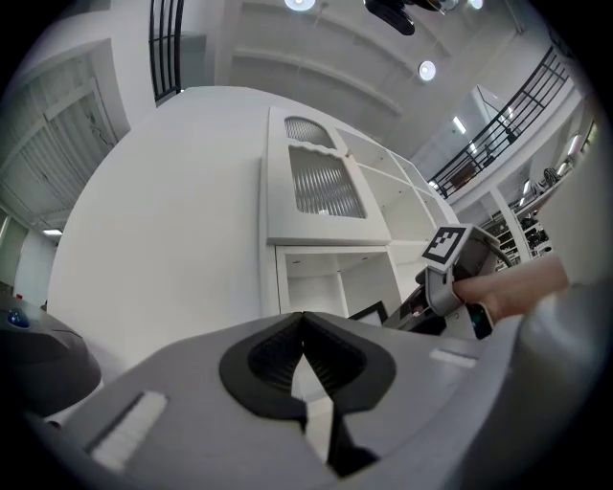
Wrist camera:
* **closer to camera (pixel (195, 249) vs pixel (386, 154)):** Pixel (195, 249).
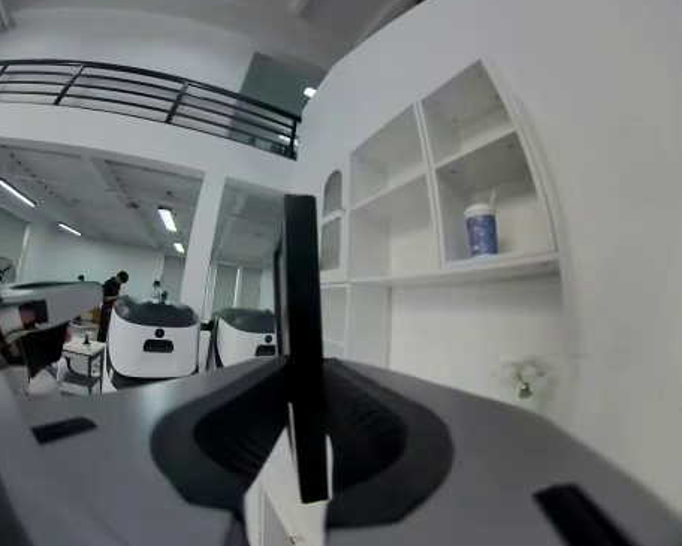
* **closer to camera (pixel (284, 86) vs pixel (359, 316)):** Pixel (359, 316).
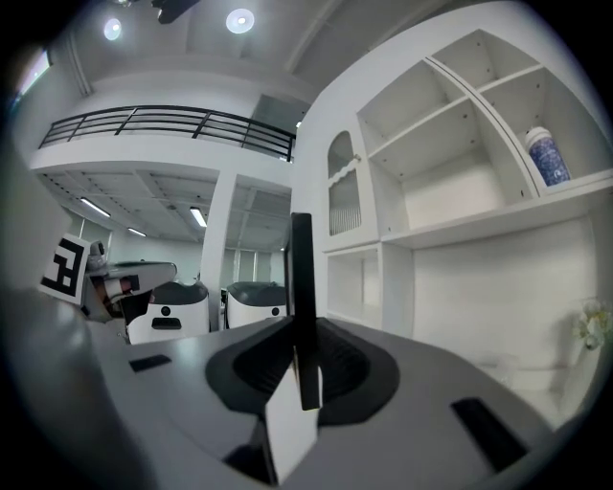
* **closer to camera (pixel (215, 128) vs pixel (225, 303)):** Pixel (225, 303).
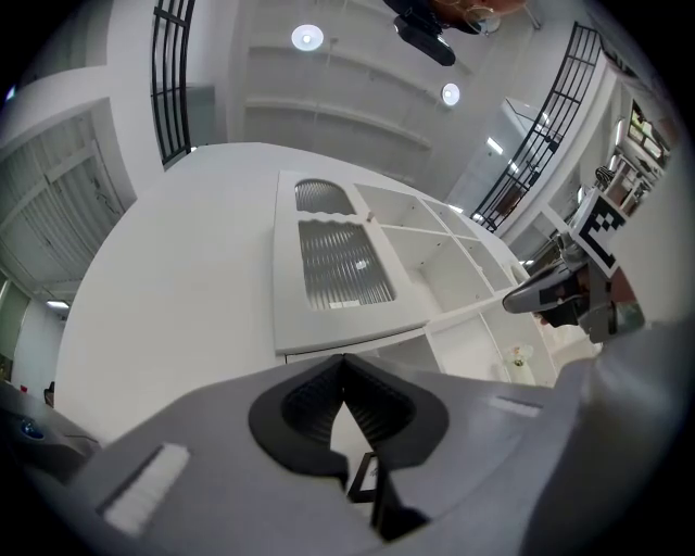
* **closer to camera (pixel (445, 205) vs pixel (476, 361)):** Pixel (476, 361).
